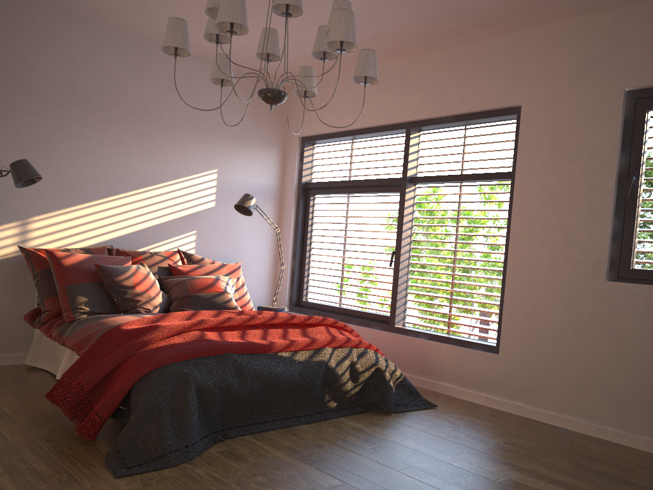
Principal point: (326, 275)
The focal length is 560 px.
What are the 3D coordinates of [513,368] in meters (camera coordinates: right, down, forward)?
(1.43, 0.70, 4.30)

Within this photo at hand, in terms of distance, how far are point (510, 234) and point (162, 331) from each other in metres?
2.68

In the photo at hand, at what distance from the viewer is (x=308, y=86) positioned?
144 inches

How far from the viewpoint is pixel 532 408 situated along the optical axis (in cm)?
418

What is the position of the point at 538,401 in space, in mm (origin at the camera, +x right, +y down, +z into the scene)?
(1559, 923, 4153)

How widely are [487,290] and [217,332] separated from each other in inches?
90.5

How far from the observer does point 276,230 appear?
5.83 metres

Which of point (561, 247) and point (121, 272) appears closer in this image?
point (561, 247)

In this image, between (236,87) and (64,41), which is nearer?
(64,41)

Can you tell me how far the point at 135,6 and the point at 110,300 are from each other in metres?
2.31

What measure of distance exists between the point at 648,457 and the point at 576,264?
4.32 feet

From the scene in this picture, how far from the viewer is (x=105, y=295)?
14.2 ft

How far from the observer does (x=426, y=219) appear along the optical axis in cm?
514

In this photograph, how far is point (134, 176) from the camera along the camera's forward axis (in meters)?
5.19

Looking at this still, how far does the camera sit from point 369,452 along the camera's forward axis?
3.22 metres

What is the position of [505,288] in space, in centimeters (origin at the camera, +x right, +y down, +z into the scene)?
(138, 10, 437)

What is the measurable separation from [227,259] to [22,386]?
2.45 metres

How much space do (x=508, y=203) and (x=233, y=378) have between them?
2.66 metres

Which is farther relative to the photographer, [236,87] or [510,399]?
[236,87]

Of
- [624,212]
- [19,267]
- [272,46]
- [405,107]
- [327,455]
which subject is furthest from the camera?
[405,107]

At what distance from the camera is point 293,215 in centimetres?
627

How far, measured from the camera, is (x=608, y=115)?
3.84 metres

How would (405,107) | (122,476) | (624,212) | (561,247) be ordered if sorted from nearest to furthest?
1. (122,476)
2. (624,212)
3. (561,247)
4. (405,107)
